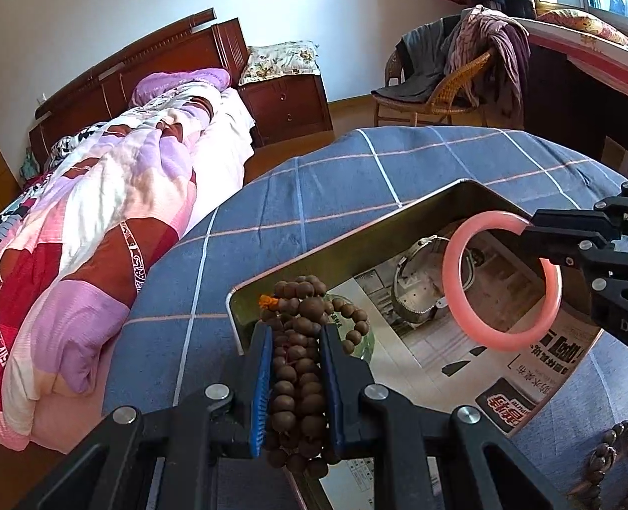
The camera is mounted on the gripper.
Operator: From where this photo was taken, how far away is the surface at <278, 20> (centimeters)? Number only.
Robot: 167.7
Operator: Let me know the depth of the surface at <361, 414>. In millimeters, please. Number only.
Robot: 70
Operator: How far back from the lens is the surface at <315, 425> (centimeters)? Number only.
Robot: 8.0
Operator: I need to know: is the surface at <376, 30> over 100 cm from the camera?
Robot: Yes
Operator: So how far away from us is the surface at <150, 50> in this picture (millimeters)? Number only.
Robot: 1537
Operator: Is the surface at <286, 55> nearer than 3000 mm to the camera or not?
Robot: Yes
